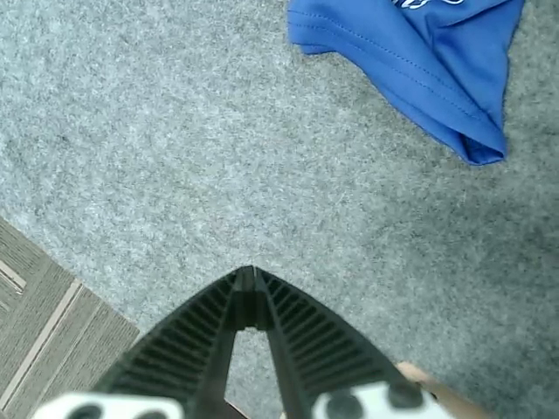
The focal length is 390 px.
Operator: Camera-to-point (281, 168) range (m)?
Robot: 0.249 m.
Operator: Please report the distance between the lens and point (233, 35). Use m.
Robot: 0.254 m.
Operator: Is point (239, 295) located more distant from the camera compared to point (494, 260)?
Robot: Nope.
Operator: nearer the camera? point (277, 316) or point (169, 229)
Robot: Point (277, 316).
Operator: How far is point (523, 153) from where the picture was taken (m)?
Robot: 0.219 m.
